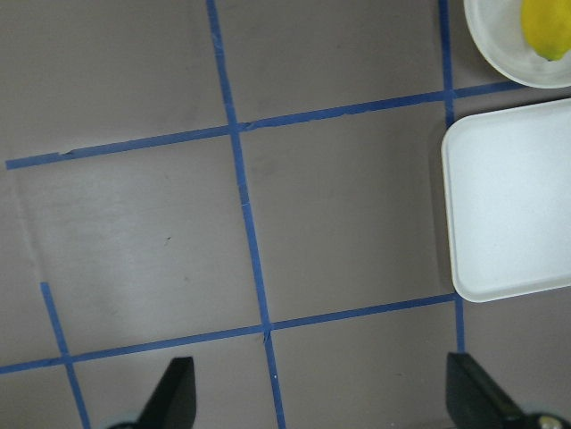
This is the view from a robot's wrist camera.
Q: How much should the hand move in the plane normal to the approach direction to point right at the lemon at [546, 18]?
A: right: 23.1 centimetres / up: 21.6 centimetres
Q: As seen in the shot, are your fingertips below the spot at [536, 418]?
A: no
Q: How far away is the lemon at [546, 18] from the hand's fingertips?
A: 40.5 centimetres
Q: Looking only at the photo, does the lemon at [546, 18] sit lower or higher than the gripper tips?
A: higher
